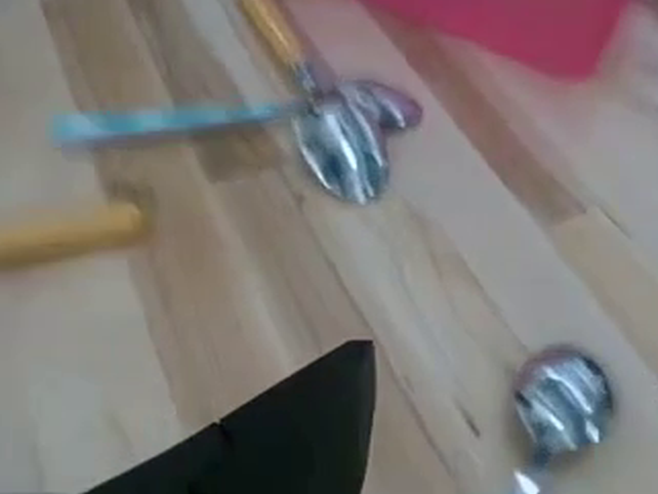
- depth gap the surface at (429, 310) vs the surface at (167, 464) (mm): 209
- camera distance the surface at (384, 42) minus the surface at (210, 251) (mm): 108
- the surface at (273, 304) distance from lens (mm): 280
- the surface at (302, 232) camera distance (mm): 304
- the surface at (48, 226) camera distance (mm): 294
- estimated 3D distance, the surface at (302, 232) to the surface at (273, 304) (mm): 40
